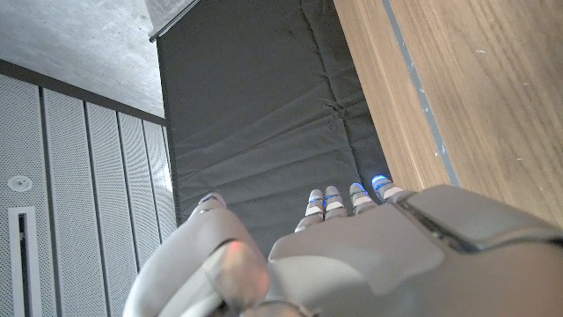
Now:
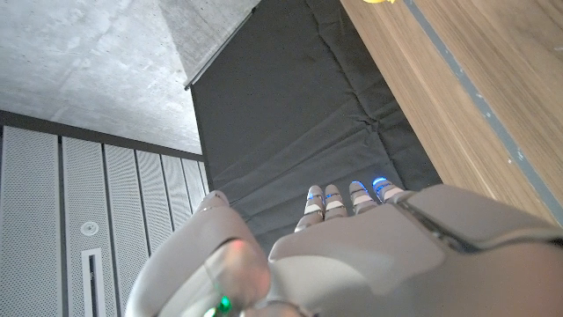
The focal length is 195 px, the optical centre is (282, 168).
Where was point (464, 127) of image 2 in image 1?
[409, 120]
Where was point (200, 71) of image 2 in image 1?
[169, 23]
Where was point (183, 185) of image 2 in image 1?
[142, 148]
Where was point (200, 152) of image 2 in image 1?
[163, 115]
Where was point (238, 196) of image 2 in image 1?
[201, 166]
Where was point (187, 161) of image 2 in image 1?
[149, 124]
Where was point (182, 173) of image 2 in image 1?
[142, 136]
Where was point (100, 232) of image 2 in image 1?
[35, 189]
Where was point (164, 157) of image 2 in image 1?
[121, 115]
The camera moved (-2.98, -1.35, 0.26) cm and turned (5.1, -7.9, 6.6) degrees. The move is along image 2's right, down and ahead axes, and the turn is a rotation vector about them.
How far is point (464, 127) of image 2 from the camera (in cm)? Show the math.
In image 1: (409, 120)
Lens distortion: small
Without the rotation = (409, 120) rotated by (-5.1, 7.9, -6.6) degrees = (442, 117)
Parallax in x = 442 - 464 = -22 px
Pixels from centre = 442 - 282 = 160 px
Depth = (focal length · move right - pixels from centre · move ahead) / parallax = (195 · (-2.98) - 160 · 0.26) / (-22) = (-581.1 - 41.6) / (-22) = -622.7 / (-22) = 28.3 cm
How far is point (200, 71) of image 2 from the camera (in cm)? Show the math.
In image 1: (169, 23)
Lens distortion: small, but non-square pixels can throw off triangulation
Estimated depth ≈ 114.0 cm
